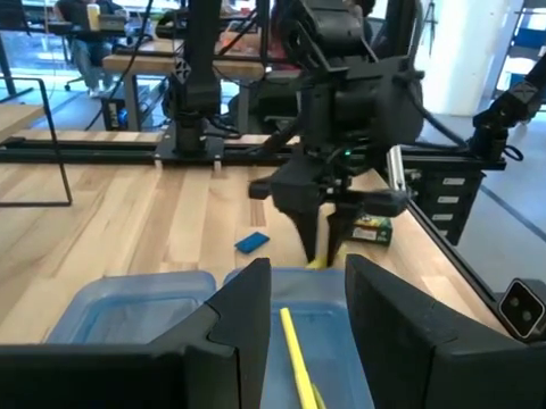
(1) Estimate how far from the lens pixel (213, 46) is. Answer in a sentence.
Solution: The camera sees pixel (213, 46) at a depth of 23.1 in.
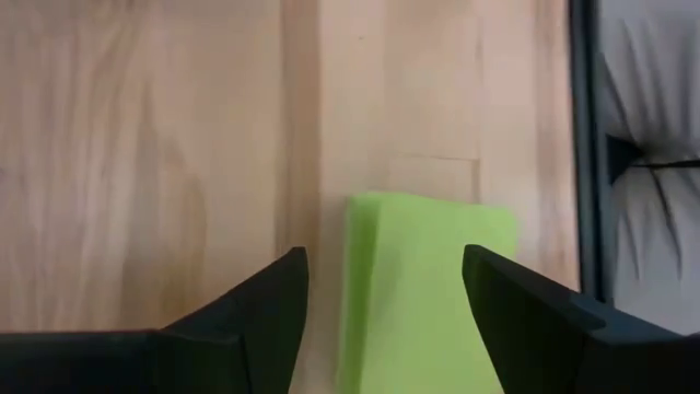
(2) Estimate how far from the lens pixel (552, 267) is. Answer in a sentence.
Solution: The camera sees pixel (552, 267) at a depth of 6.7 in.
